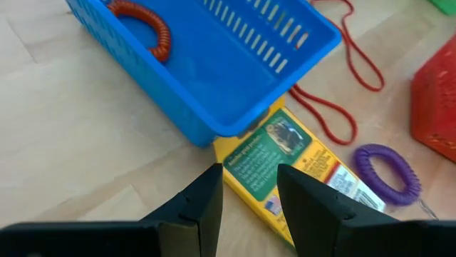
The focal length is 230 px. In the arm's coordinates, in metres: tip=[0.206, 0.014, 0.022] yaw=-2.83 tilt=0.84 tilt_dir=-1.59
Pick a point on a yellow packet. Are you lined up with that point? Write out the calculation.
Yellow packet: at (258, 158)
Where the gripper would land, going straight down: (232, 182)
Error right in the image: about 0.017 m
Error up in the image: about 0.016 m
Image right, in the arm's axes = (cos(yaw), sin(yaw)) = (cos(-2.83), sin(-2.83)) = (-0.952, -0.307)
Image up, in the arm's axes = (-sin(yaw), cos(yaw)) = (0.307, -0.952)
Move = error right * image right + error up * image up = 0.017 * (-0.952, -0.307) + 0.016 * (0.307, -0.952) = (-0.011, -0.020) m
Goal = tip + move = (0.206, 0.014) + (-0.011, -0.020) = (0.195, -0.006) m
Distance to move = sqrt((-0.011)^2 + (-0.020)^2) = 0.023 m
Lined up (within 0.02 m)? 0.023 >= 0.02, so no
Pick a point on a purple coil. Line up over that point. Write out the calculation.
Purple coil: at (388, 170)
Where the gripper would land, going straight down: (232, 182)
Error right in the image: about 0.135 m
Error up in the image: about 0.020 m
Image right, in the arm's axes = (cos(yaw), sin(yaw)) = (cos(-2.83), sin(-2.83)) = (-0.952, -0.307)
Image up, in the arm's axes = (-sin(yaw), cos(yaw)) = (0.307, -0.952)
Move = error right * image right + error up * image up = 0.135 * (-0.952, -0.307) + 0.020 * (0.307, -0.952) = (-0.122, -0.060) m
Goal = tip + move = (0.206, 0.014) + (-0.122, -0.060) = (0.084, -0.046) m
Distance to move = sqrt((-0.122)^2 + (-0.060)^2) = 0.136 m
Lined up before the move (within 0.02 m)? 0.136 >= 0.02, so no
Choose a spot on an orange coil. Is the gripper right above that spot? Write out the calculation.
Orange coil: at (146, 26)
Where the gripper would land, going straight down: (232, 182)
Error right in the image: about -0.063 m
Error up in the image: about 0.114 m
Image right, in the arm's axes = (cos(yaw), sin(yaw)) = (cos(-2.83), sin(-2.83)) = (-0.952, -0.307)
Image up, in the arm's axes = (-sin(yaw), cos(yaw)) = (0.307, -0.952)
Move = error right * image right + error up * image up = -0.063 * (-0.952, -0.307) + 0.114 * (0.307, -0.952) = (0.095, -0.089) m
Goal = tip + move = (0.206, 0.014) + (0.095, -0.089) = (0.301, -0.075) m
Distance to move = sqrt(0.095^2 + (-0.089)^2) = 0.130 m
Lined up (within 0.02 m)? 0.130 >= 0.02, so no
